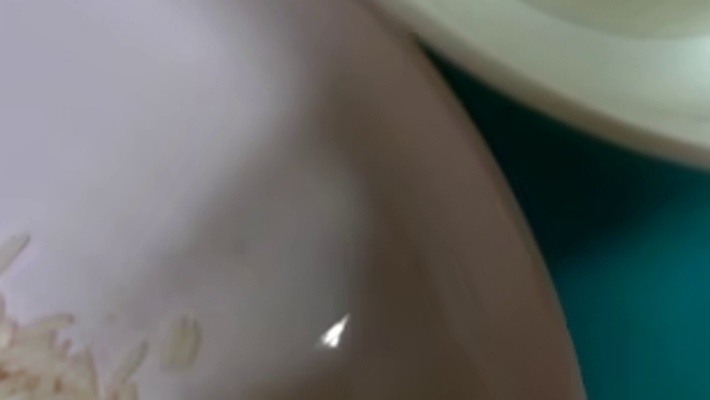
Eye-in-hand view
Question: Distance of pixel column 1, row 49 relative to pixel column 419, row 149 (mm)? Just the number.
Answer: 54

Question: Distance of pixel column 593, row 297 relative to pixel column 348, row 132 (mm)? Just the number.
Answer: 40

Question: Distance of pixel column 3, row 135 relative to pixel column 570, row 45 (mm)? Just the number.
Answer: 74

Question: What's the range from the camera to pixel column 593, row 297 (mm)? Just the number.
Answer: 101

